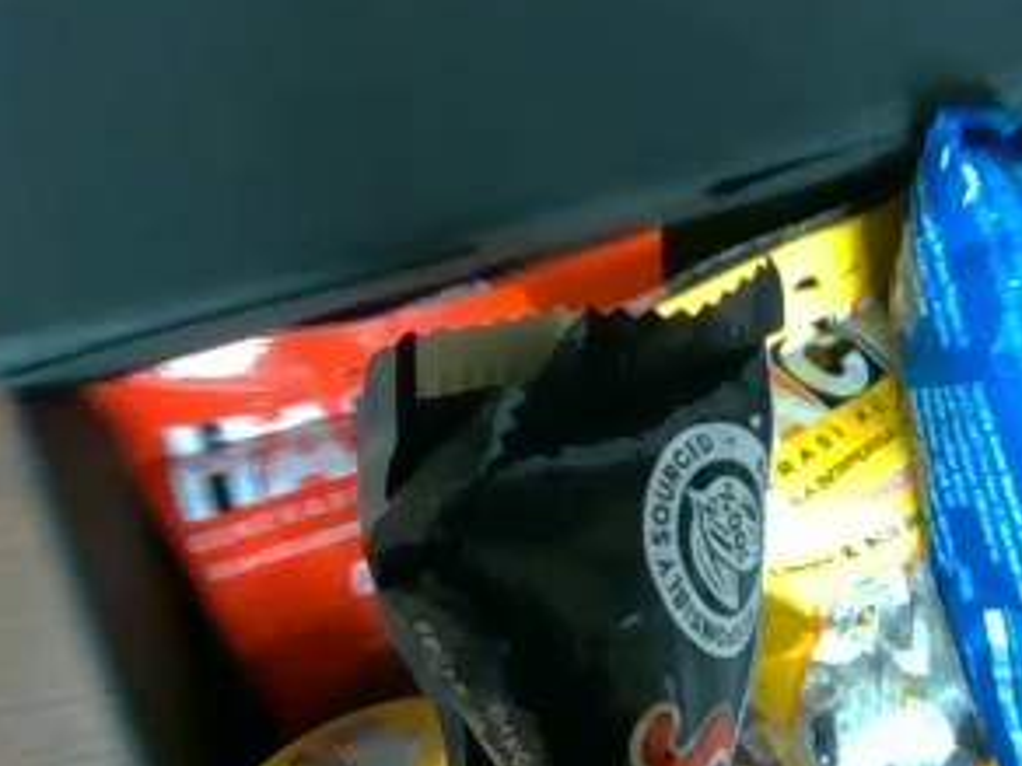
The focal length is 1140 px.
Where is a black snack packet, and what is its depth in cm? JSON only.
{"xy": [561, 428], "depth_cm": 7.5}
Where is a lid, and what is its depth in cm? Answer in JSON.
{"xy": [362, 40], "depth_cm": 19.1}
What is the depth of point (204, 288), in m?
0.17
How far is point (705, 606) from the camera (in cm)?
7.4
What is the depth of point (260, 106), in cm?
18.5
